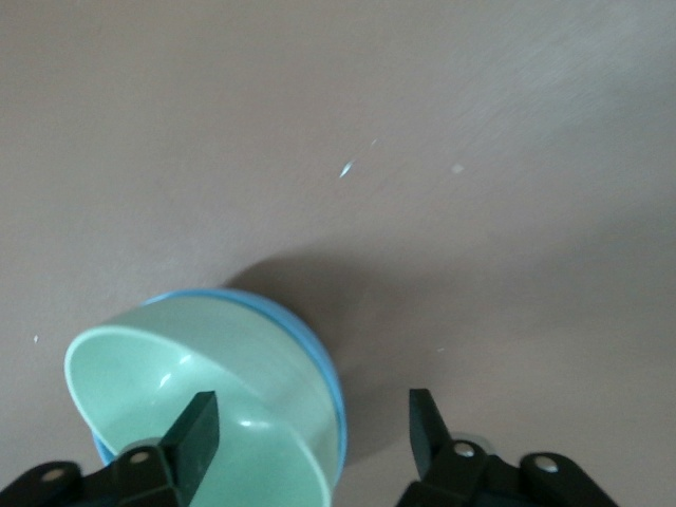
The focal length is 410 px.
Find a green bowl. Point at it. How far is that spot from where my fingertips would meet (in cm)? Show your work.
Where the fingertips would meet: at (313, 403), depth: about 16.4 cm
Green bowl: at (139, 364), depth: about 21.0 cm
Forward = object depth - fingertip depth = 21.0 - 16.4 = 4.6 cm
Right of the fingertips: about -9.3 cm
Down from the fingertips: about -0.3 cm
Straight-line distance = sqrt(forward^2 + right^2 + down^2) = sqrt(4.6^2 + (-9.3)^2 + (-0.3)^2) = 10.4 cm
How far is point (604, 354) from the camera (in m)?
0.212
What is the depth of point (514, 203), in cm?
20.8
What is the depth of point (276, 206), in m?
0.229
